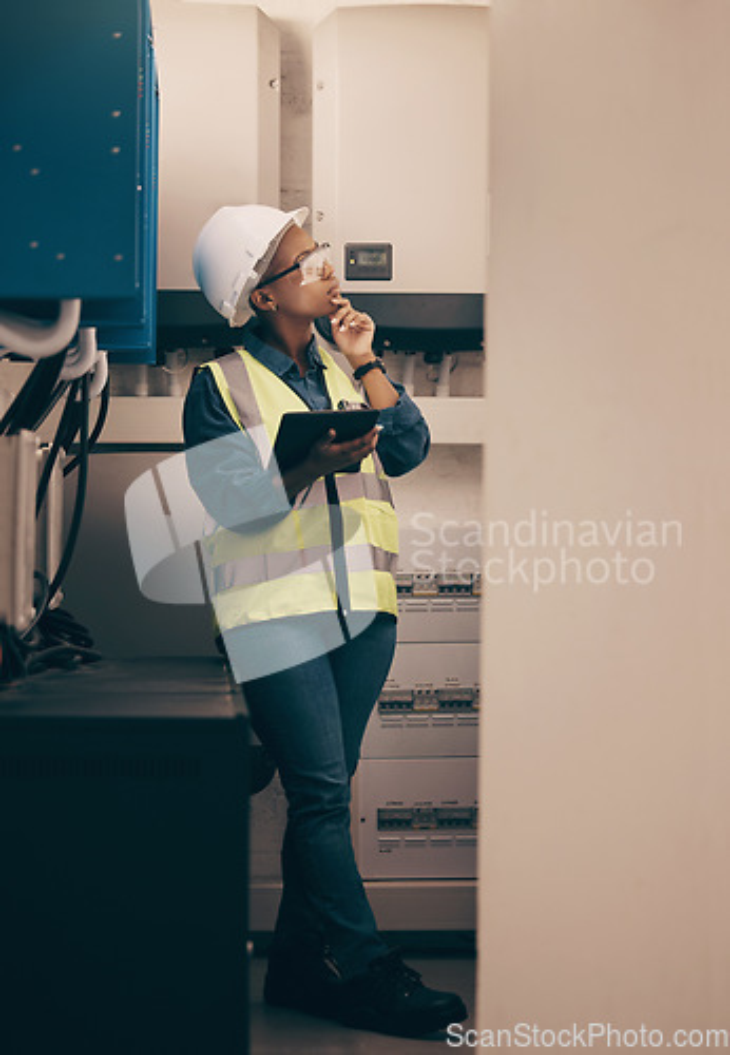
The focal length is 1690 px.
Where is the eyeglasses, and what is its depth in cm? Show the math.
Position in the image: (306, 266)
Endpoints: (258, 288), (330, 256)
Size in pixels = √((330 - 258)² + (288 - 256)²) = 79 px
Physical size ≈ 16.2 cm
Distance from the camera = focal length · physical size / size in pixels = 1690 · 16.2 / 79 = 346.6 cm
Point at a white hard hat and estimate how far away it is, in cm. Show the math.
Position in the image: (239, 254)
Endpoints: (212, 304), (266, 205)
Size in pixels = √((266 - 212)² + (304 - 205)²) = 113 px
Physical size ≈ 23.3 cm
Distance from the camera = focal length · physical size / size in pixels = 1690 · 23.3 / 113 = 348.5 cm
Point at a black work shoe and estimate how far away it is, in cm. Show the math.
Position in the image: (395, 1001)
Endpoints: (336, 990), (467, 1013)
Size in pixels = √((467 - 336)² + (1013 - 990)²) = 133 px
Physical size ≈ 26.1 cm
Distance from the camera = focal length · physical size / size in pixels = 1690 · 26.1 / 133 = 331.6 cm
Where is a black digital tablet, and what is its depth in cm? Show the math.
Position in the image: (317, 429)
Endpoints: (275, 446), (376, 410)
Size in pixels = √((376 - 275)² + (446 - 410)²) = 107 px
Physical size ≈ 20.3 cm
Distance from the camera = focal length · physical size / size in pixels = 1690 · 20.3 / 107 = 320.6 cm
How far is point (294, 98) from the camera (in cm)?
434.6
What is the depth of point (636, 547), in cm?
249.2
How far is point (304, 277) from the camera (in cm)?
348.3
